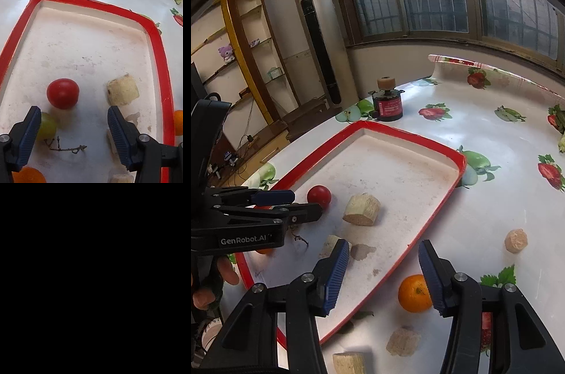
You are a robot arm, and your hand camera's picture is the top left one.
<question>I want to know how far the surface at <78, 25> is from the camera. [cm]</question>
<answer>Depth: 21 cm.</answer>
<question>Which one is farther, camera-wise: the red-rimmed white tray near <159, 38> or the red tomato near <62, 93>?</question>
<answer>It would be the red-rimmed white tray.</answer>
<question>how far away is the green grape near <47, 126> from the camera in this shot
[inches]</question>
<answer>It's about 5 in away.</answer>
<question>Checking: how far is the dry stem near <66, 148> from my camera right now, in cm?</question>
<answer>Approximately 15 cm.</answer>
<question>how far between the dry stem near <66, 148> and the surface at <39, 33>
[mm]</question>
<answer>Just about 153 mm.</answer>
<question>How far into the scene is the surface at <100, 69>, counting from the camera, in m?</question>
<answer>Estimated at 0.19 m.</answer>
